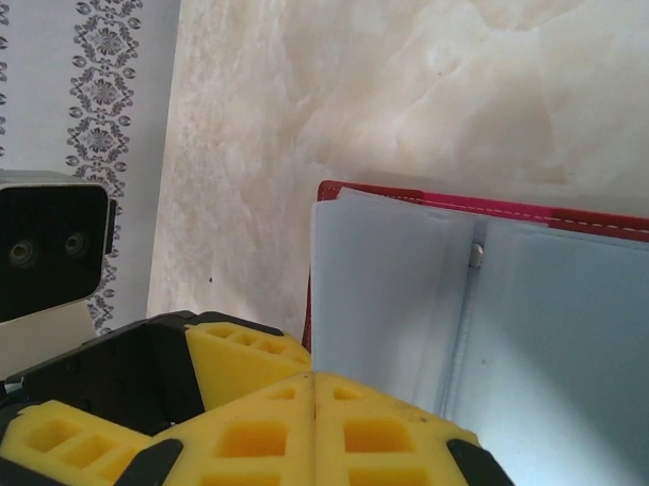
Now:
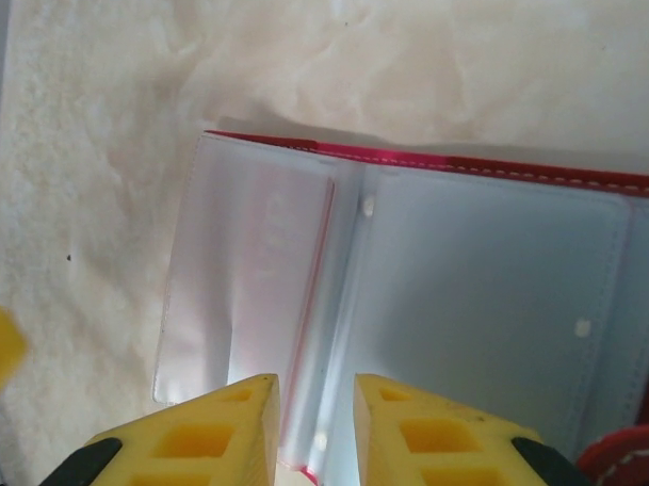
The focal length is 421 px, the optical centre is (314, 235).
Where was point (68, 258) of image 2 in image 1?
[210, 280]
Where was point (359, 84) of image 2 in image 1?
[452, 130]
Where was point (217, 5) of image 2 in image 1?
[328, 61]
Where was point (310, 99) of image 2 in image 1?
[408, 145]
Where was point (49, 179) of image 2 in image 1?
[197, 212]
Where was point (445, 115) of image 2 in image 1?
[535, 160]
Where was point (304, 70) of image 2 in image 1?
[402, 118]
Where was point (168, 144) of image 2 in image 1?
[289, 184]
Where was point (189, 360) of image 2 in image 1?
hidden
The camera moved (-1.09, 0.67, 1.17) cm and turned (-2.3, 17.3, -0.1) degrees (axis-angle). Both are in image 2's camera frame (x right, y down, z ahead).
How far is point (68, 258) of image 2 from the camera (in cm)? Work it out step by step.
Same point in image 1: (210, 280)
Lens distortion: small
With the camera's turn undone = (210, 280) rotated by (2.3, -17.3, 0.1) degrees = (60, 267)
Shift in y = 267 - 258 = 9 px, too small to triangulate
Estimated depth ~ 28.1 cm
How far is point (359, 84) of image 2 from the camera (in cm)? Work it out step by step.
Same point in image 1: (452, 130)
Lens distortion: small
With the camera's turn undone = (452, 130) rotated by (2.3, -17.3, 0.1) degrees = (321, 118)
Shift in x = 321 - 359 = -38 px
Pixels from centre = 321 - 314 = 7 px
Depth = (focal length * move right - pixels from centre * move ahead) / shift = (421 * (-1.09) - 7 * 1.17) / (-38) = (-458.89 - 8.19) / (-38) = -467.08 / (-38) = 12.3 cm
